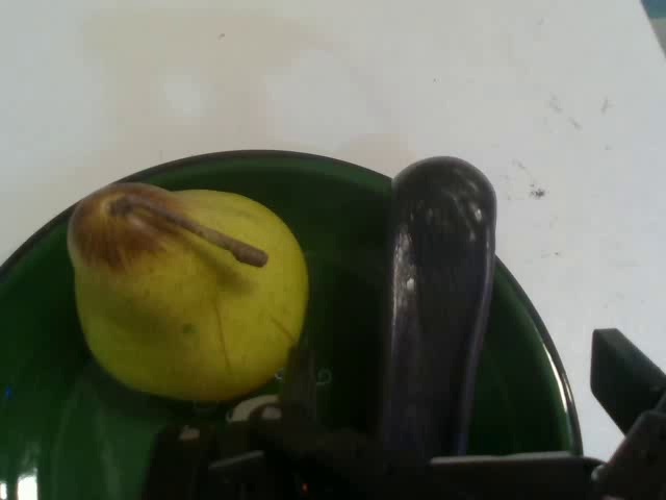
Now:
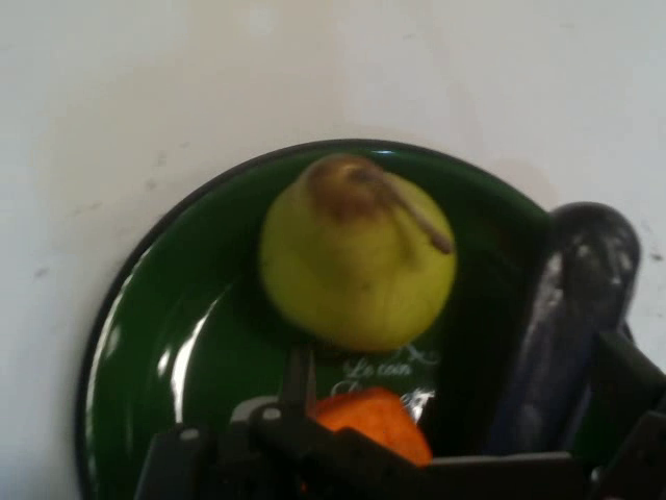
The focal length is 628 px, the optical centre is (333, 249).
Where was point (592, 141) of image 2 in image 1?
[440, 93]
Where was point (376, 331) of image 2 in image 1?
[225, 374]
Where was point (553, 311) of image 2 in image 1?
[413, 291]
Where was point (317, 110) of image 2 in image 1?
[134, 144]
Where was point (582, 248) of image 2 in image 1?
[428, 211]
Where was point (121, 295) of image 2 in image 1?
out of view
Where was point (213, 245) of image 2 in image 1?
[36, 328]
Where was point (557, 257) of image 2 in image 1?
[404, 230]
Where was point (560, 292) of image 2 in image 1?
[415, 267]
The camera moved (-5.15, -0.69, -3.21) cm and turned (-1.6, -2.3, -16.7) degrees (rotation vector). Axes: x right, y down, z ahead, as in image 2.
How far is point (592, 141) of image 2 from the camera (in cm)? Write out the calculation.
In image 1: (440, 93)
Lens distortion: small
With the camera's turn undone = (440, 93) rotated by (1.6, 2.3, 16.7) degrees = (510, 115)
Disparity in x = 510 − 592 = -82 px
Pixels from centre = 510 − 333 = 177 px
Depth = (focal length × move right − pixels from centre × move ahead) ÷ disparity = (628 × (-5.15) − 177 × (-3.21)) ÷ (-82) = (-3234.2 − (-568.17)) ÷ (-82) = -2666.03 ÷ (-82) = 32.5 cm
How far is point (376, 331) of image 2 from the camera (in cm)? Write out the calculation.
In image 1: (225, 374)
Lens distortion: small
With the camera's turn undone = (225, 374) rotated by (1.6, 2.3, 16.7) degrees = (222, 323)
Disparity in x = 222 − 376 = -154 px
Pixels from centre = 222 − 333 = -111 px
Depth = (focal length × move right − pixels from centre × move ahead) ÷ disparity = (628 × (-5.15) − (-111) × (-3.21)) ÷ (-154) = (-3234.2 − 356.31) ÷ (-154) = -3590.51 ÷ (-154) = 23.3 cm
